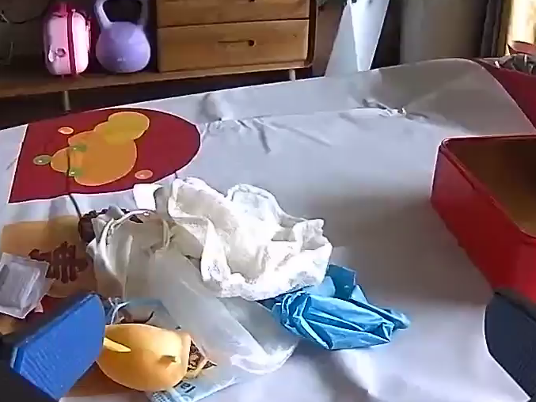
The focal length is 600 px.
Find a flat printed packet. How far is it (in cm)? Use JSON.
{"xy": [188, 392], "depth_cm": 35.1}
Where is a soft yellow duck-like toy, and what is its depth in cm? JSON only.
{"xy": [144, 354], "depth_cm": 33.4}
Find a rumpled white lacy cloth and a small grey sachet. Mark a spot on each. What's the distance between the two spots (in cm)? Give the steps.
Rumpled white lacy cloth: at (247, 236), depth ≈ 43.1 cm
Small grey sachet: at (13, 281), depth ≈ 41.6 cm
Offset in the image plane ≈ 18.7 cm
Depth offset = 43.1 - 41.6 = 1.5 cm
Straight-line distance = sqrt(offset in the image plane^2 + depth offset^2) = sqrt(18.7^2 + 1.5^2) = 18.8 cm
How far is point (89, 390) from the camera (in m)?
0.350
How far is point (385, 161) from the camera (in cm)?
66.5
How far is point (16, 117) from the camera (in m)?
1.862
